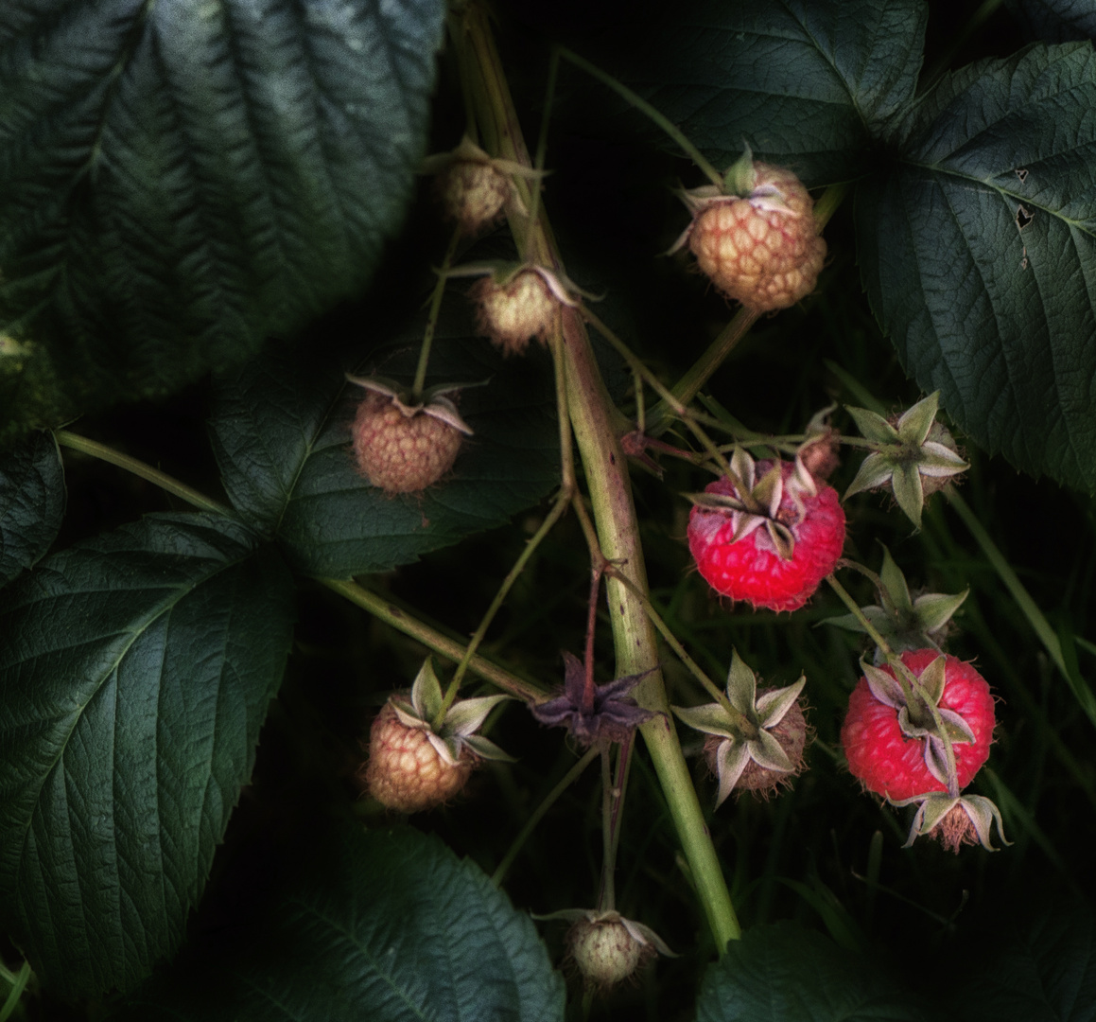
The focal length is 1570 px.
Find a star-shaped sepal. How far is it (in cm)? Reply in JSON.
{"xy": [751, 732], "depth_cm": 18.6}
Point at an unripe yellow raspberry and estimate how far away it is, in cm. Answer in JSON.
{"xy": [759, 241], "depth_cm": 17.4}
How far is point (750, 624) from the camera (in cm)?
25.2
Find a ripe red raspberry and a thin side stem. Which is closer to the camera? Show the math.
Ripe red raspberry: at (759, 550), depth ≈ 18.1 cm
Thin side stem: at (432, 637), depth ≈ 21.0 cm
Compare the depths: 18.1 < 21.0
Closer: ripe red raspberry
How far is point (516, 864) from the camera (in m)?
0.247
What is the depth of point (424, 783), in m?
0.185
